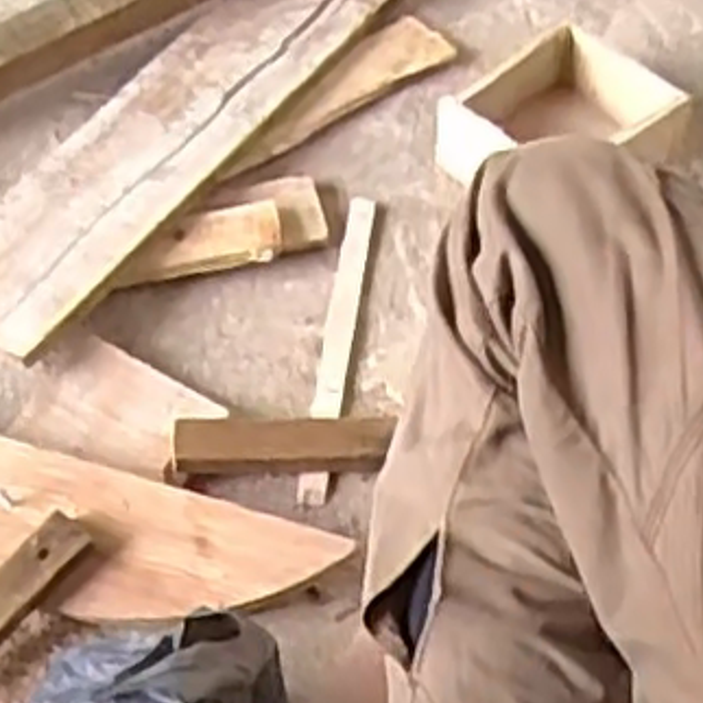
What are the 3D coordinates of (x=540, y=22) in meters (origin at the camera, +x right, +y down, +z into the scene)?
(0.155, -0.275, 1.149)

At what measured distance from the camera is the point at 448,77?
109.7 centimetres

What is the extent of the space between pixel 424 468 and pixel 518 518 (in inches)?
2.07

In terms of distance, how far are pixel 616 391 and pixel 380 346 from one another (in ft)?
1.328

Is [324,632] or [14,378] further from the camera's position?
[14,378]

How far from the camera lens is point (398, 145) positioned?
1064mm

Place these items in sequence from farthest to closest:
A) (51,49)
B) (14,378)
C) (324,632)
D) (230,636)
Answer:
(51,49) > (14,378) > (324,632) > (230,636)

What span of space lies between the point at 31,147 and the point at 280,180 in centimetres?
21.8

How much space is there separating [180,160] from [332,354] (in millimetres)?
206

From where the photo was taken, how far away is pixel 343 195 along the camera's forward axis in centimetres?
103.9

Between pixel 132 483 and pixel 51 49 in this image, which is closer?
pixel 132 483

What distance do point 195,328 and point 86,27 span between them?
0.295 metres

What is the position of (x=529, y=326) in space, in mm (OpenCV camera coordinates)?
(75, -10, 587)

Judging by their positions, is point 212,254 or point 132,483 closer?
point 132,483

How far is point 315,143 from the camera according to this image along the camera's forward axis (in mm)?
1061

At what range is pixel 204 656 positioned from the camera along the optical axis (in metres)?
0.621

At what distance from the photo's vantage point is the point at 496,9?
1.178 metres

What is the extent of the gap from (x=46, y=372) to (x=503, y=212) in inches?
16.53

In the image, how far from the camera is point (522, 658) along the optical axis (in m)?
0.580

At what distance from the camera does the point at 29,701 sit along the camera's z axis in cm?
76.0

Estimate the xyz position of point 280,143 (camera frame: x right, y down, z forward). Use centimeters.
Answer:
(-5.7, -16.3, 105.0)

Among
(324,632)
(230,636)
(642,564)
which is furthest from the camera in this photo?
(324,632)

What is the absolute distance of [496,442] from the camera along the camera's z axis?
0.607m
